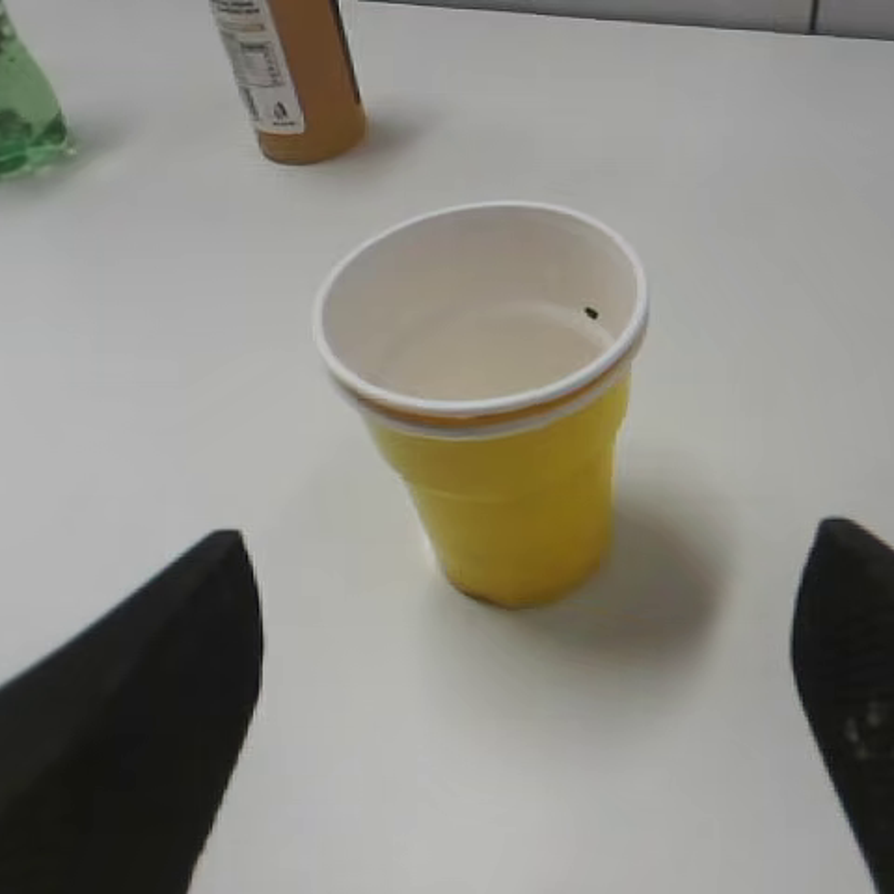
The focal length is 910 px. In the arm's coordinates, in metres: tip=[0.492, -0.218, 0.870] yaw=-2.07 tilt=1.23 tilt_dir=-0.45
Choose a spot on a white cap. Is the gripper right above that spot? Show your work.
White cap: at (481, 308)
Going straight down, the gripper lands at: (590, 871)
Offset right in the image ~ -0.015 m
Offset up in the image ~ 0.111 m
Image right, in the arm's axes = (cos(yaw), sin(yaw)) = (cos(-2.07), sin(-2.07)) = (-0.479, -0.878)
Image up, in the arm's axes = (-sin(yaw), cos(yaw)) = (0.878, -0.479)
Move = offset right * image right + offset up * image up = -0.015 * (-0.479, -0.878) + 0.111 * (0.878, -0.479) = (0.105, -0.040) m
Target = tip + move = (0.492, -0.218) + (0.105, -0.040) = (0.597, -0.258) m
Distance to move = sqrt(0.105**2 + (-0.040)**2) = 0.112 m
Lined up (within 0.02 m)? 0.112 >= 0.02, so no
